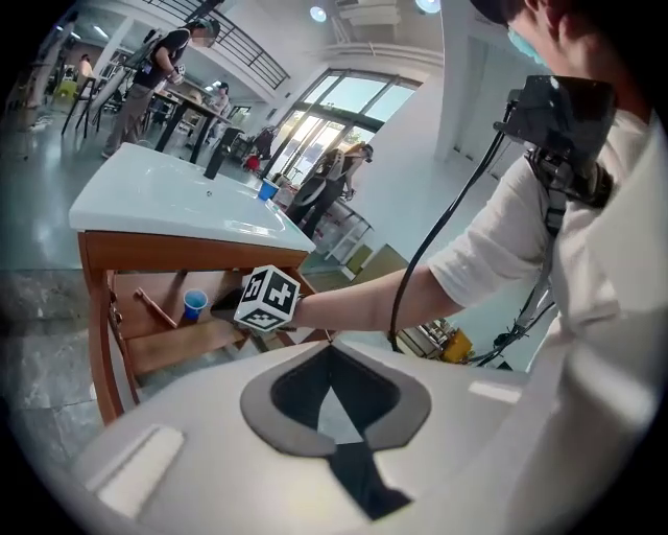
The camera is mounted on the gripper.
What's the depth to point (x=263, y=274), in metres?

It's about 0.222 m away.

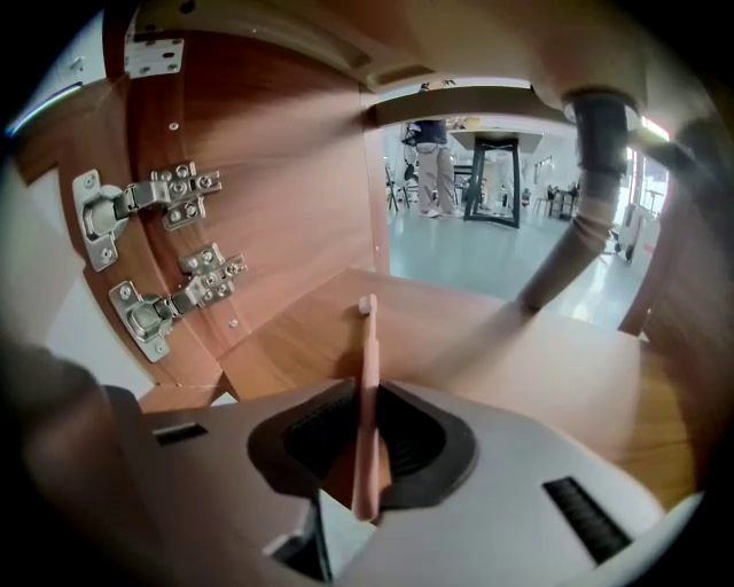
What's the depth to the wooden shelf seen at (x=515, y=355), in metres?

It's about 0.115 m away.

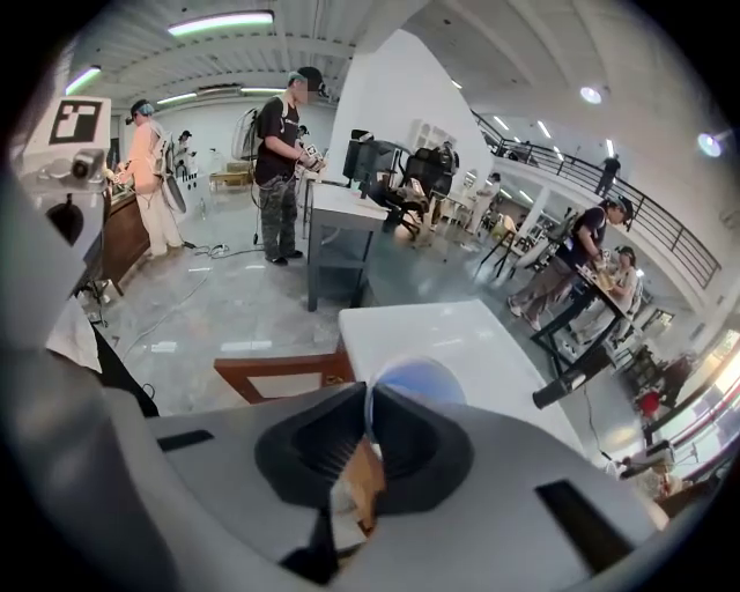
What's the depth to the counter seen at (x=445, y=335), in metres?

It's about 0.339 m away.

